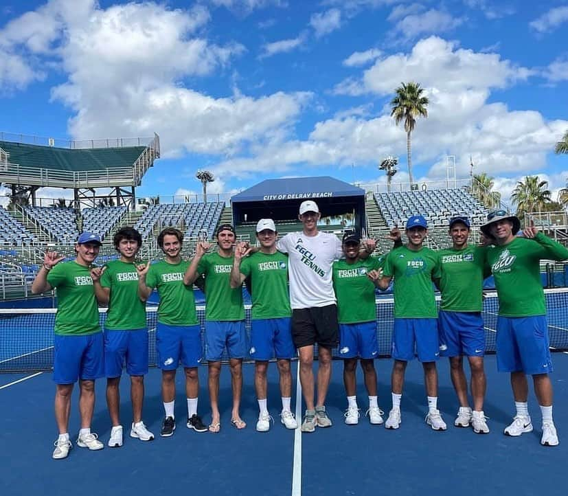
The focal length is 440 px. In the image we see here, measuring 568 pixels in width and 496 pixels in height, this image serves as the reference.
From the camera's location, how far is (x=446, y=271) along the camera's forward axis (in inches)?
183

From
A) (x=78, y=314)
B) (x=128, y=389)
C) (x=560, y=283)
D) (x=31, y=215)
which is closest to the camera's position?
(x=78, y=314)

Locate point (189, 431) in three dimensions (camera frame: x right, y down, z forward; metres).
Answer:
(-0.99, 1.92, 4.68)

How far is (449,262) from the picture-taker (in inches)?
183

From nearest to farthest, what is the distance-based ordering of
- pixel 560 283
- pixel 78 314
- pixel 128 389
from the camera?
1. pixel 78 314
2. pixel 128 389
3. pixel 560 283

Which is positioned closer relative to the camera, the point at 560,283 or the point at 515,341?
the point at 515,341

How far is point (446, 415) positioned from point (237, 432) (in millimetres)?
2291

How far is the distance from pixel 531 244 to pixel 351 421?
99.0 inches

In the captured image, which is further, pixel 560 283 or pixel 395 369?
pixel 560 283

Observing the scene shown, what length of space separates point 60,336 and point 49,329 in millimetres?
9028

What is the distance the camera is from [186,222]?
2938cm

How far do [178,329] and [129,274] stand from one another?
0.75 meters

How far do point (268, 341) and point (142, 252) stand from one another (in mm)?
19060

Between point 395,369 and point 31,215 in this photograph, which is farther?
point 31,215

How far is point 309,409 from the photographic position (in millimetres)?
4672

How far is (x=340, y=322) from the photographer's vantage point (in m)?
4.83

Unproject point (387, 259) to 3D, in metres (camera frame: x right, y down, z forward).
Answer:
(1.10, 0.12, 4.71)

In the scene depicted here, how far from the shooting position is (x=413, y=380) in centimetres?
623

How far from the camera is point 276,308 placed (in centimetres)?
471

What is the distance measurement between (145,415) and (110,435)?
0.61 metres

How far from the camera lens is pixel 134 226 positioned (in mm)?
29359

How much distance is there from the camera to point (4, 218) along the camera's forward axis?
93.7 ft

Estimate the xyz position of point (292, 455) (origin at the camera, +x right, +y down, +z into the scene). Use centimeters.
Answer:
(8, 188, 403)
